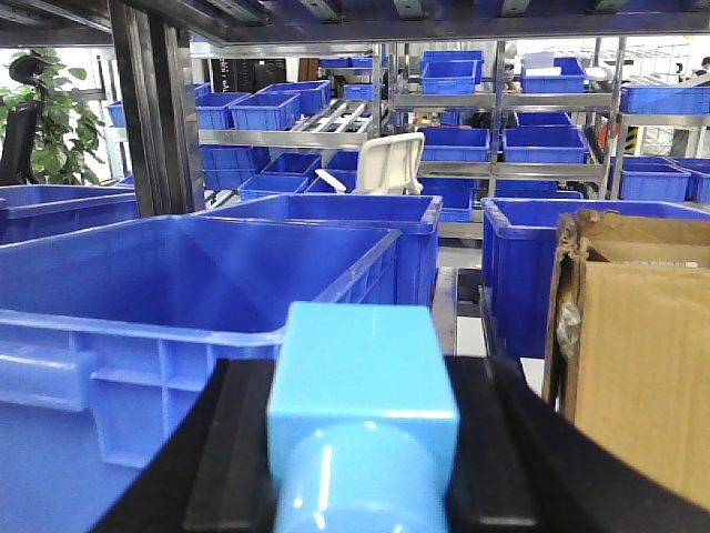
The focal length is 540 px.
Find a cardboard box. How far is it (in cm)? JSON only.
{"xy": [627, 354], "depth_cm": 34.6}
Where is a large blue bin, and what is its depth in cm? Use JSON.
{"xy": [368, 208], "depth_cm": 112.6}
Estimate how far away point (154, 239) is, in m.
0.685
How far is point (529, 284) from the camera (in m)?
0.685
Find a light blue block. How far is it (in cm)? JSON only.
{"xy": [363, 413], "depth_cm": 8.6}
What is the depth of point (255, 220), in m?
0.702
